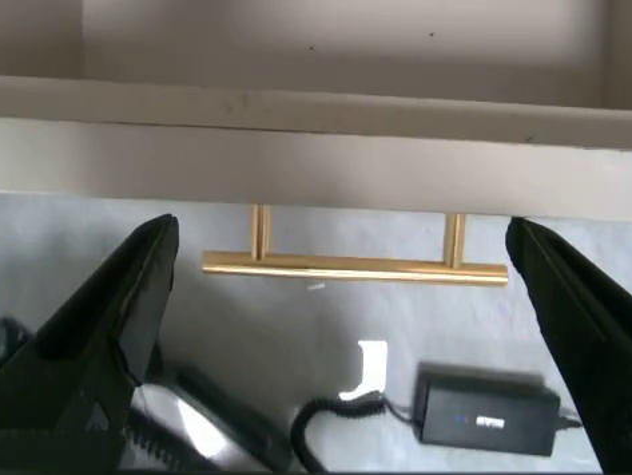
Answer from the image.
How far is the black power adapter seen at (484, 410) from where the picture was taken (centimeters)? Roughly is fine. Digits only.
67
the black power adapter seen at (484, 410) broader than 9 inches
No
